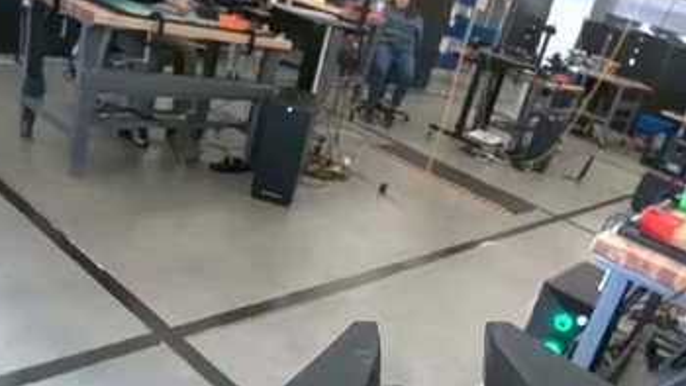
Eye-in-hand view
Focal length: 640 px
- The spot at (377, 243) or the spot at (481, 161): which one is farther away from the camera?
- the spot at (481, 161)
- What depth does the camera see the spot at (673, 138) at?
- around 5.13 meters
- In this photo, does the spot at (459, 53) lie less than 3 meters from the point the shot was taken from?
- no
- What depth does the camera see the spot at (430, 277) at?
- around 3.34 meters
